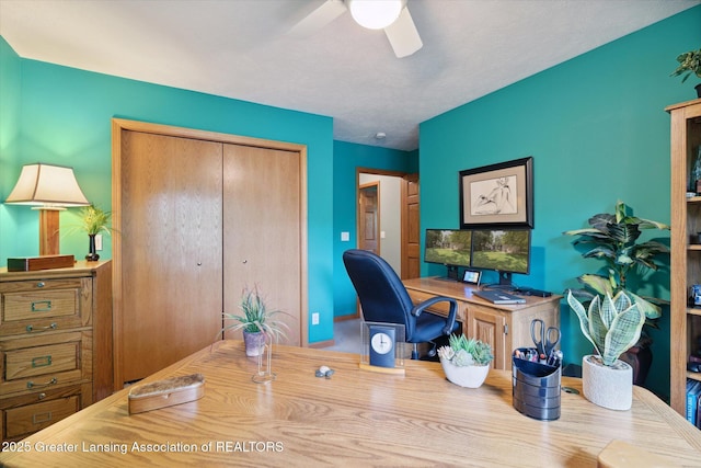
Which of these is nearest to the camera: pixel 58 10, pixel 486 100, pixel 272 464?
pixel 272 464

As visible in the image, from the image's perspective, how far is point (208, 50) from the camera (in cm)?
210

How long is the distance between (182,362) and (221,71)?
2.19 metres

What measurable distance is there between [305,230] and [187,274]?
3.85 ft

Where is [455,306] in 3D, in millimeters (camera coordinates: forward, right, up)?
(2117, 734, -508)

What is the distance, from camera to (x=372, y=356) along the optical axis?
1.07m

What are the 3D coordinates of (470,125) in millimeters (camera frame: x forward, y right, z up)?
(2969, 1181, 1068)

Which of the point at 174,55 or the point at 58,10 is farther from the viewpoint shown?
the point at 174,55

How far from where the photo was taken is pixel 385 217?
5340 millimetres

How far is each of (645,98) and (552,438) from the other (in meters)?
2.25

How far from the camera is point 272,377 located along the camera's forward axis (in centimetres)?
102

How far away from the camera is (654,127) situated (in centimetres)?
186

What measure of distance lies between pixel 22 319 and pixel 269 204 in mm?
1913

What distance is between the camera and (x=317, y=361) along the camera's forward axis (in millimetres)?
1152

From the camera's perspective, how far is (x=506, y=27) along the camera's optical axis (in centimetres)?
185

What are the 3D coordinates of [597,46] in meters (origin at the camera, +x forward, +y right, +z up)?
(2.06, 1.69, 1.28)

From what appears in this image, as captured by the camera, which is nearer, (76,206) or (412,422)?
(412,422)

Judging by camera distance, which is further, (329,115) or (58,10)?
(329,115)

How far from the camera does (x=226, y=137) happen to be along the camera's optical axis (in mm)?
2820

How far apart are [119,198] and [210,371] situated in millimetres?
2067

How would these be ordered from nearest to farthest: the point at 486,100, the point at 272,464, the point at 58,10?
the point at 272,464 → the point at 58,10 → the point at 486,100

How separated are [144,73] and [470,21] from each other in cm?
244

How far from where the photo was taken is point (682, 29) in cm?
175
